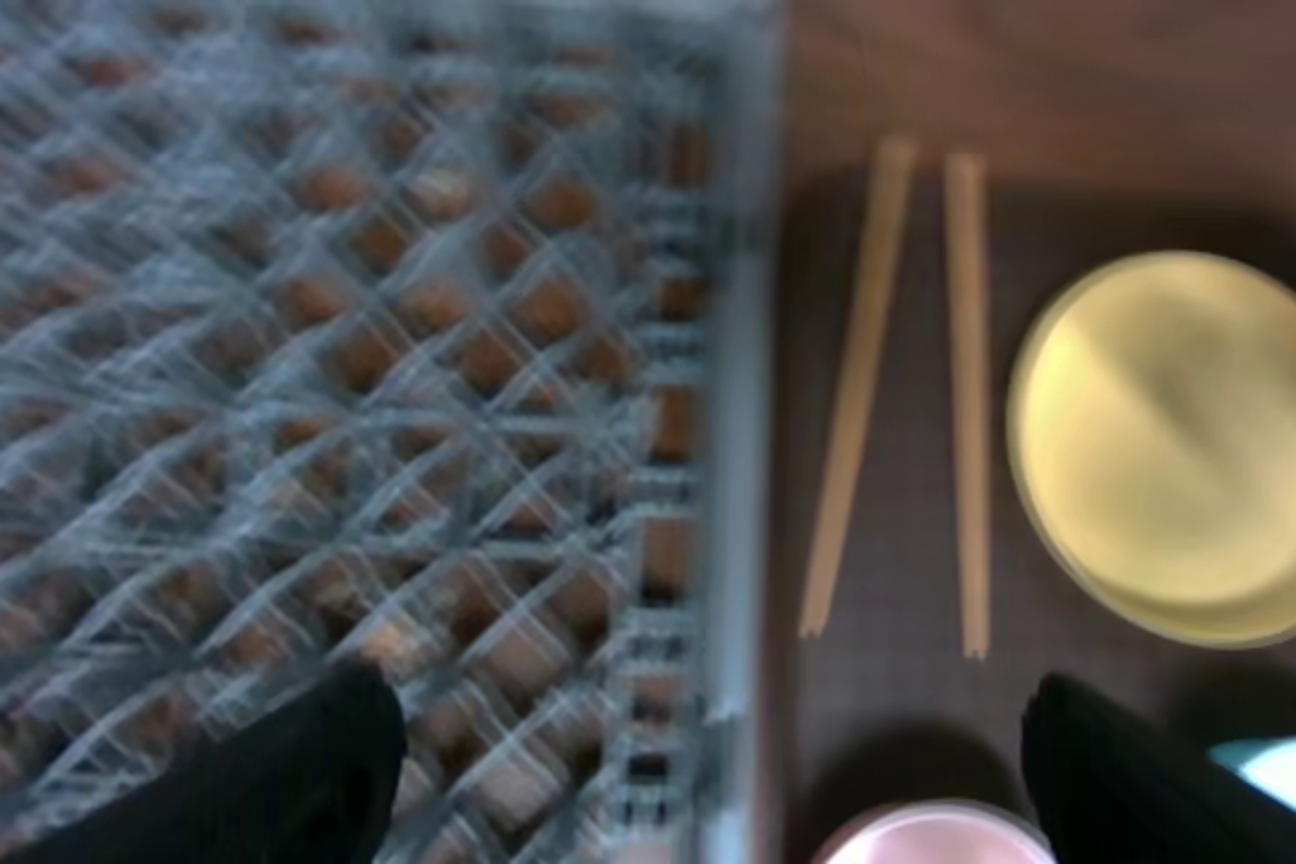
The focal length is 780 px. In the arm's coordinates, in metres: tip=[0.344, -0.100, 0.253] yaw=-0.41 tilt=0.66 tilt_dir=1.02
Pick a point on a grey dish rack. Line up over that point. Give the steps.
Grey dish rack: at (356, 238)
Going straight down, the gripper lands at: (644, 623)
Offset right in the image ~ -0.137 m
Offset up in the image ~ 0.172 m
Image right, in the arm's axes = (cos(yaw), sin(yaw)) = (cos(-0.41), sin(-0.41)) = (0.917, -0.399)
Image up, in the arm's axes = (-sin(yaw), cos(yaw)) = (0.399, 0.917)
Move = offset right * image right + offset up * image up = -0.137 * (0.917, -0.399) + 0.172 * (0.399, 0.917) = (-0.057, 0.212) m
New position = tip + move = (0.344, -0.100) + (-0.057, 0.212) = (0.287, 0.112) m
Length of the move = sqrt((-0.057)**2 + 0.212**2) = 0.220 m
Already lined up (within 0.02 m)? 0.220 >= 0.02, so no
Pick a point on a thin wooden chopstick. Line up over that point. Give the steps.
Thin wooden chopstick: at (894, 152)
Going straight down, the gripper lands at: (644, 623)
Offset right in the image ~ 0.123 m
Offset up in the image ~ 0.237 m
Image right, in the arm's axes = (cos(yaw), sin(yaw)) = (cos(-0.41), sin(-0.41)) = (0.917, -0.399)
Image up, in the arm's axes = (-sin(yaw), cos(yaw)) = (0.399, 0.917)
Move = offset right * image right + offset up * image up = 0.123 * (0.917, -0.399) + 0.237 * (0.399, 0.917) = (0.207, 0.168) m
New position = tip + move = (0.344, -0.100) + (0.207, 0.168) = (0.551, 0.068) m
Length of the move = sqrt(0.207**2 + 0.168**2) = 0.267 m
Already lined up (within 0.02 m)? 0.267 >= 0.02, so no
